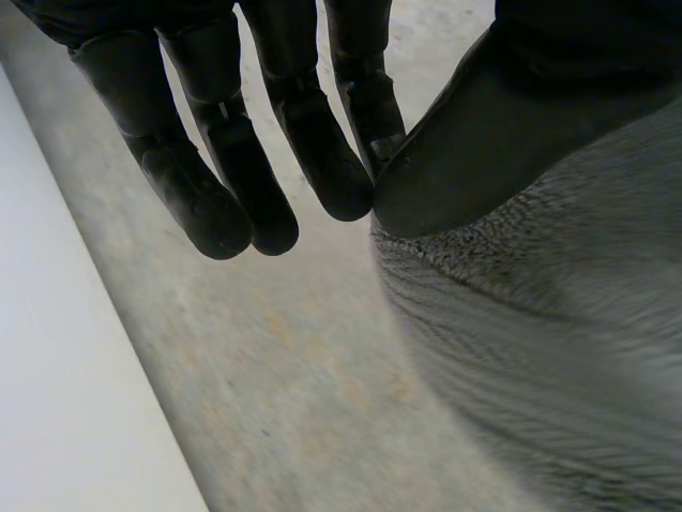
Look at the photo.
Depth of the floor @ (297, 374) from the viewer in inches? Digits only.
24.5

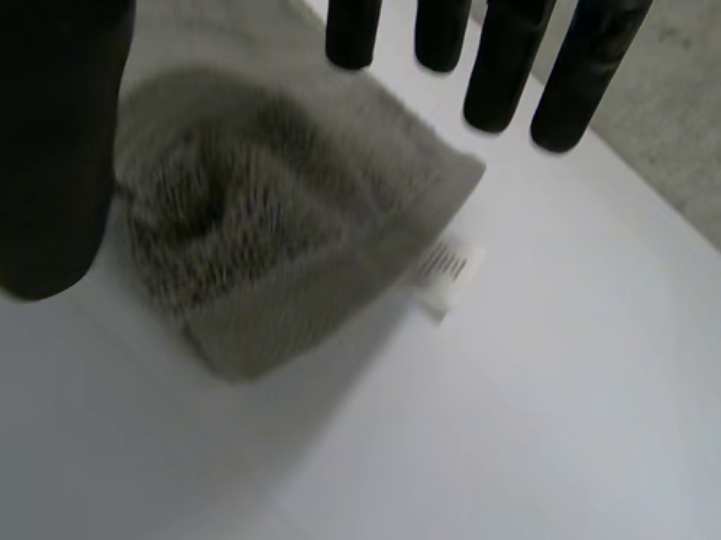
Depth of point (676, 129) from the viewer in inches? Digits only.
21.5

